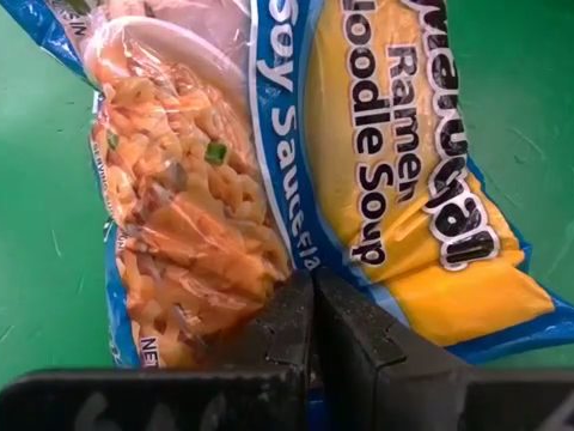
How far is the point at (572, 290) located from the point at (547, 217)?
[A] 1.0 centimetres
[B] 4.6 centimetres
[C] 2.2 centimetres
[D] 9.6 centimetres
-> C
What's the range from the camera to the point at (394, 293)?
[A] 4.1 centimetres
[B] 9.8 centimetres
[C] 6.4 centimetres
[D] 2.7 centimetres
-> B
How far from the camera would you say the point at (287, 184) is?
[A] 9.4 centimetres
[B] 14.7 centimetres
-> A
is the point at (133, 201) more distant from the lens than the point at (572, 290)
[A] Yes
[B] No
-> B
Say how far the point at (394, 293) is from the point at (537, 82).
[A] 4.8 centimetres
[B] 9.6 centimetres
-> B
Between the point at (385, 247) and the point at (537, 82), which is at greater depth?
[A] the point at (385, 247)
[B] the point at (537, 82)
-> B
